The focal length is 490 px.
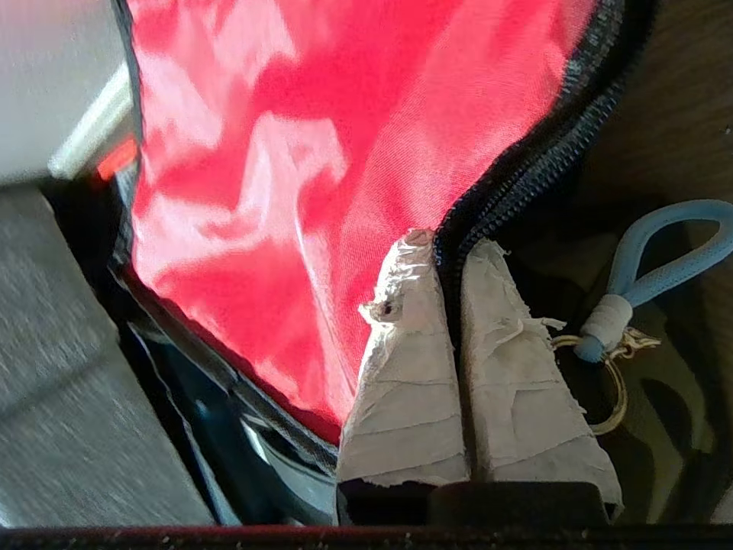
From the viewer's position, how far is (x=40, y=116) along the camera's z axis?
0.505 m

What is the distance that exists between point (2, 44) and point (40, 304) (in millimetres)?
415

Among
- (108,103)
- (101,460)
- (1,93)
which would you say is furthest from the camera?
(101,460)

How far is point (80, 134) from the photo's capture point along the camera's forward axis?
61.2cm

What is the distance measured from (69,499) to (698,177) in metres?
0.806

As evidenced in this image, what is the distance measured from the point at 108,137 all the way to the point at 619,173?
604 millimetres

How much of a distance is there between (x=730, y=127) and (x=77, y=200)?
78.8cm

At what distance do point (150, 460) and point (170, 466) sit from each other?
3.3cm

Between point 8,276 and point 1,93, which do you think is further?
point 8,276

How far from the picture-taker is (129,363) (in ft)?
2.492

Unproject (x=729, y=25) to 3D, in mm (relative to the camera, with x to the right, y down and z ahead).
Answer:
(156, -107, 199)

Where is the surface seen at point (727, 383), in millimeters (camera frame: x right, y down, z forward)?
(197, 59, 252)

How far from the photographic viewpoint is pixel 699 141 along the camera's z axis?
0.220m

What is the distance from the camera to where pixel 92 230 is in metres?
0.752

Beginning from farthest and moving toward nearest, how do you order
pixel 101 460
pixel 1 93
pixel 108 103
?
pixel 101 460, pixel 108 103, pixel 1 93

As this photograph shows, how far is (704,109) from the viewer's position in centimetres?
21.5

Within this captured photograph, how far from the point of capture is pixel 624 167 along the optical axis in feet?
0.811

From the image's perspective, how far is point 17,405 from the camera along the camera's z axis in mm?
664

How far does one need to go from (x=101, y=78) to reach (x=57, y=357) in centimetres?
38.9

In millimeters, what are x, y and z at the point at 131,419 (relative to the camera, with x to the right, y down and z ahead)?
(-344, 213, 748)

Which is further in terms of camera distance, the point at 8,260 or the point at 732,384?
the point at 8,260

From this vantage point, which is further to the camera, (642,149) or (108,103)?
(108,103)

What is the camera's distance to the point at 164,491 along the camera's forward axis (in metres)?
0.764
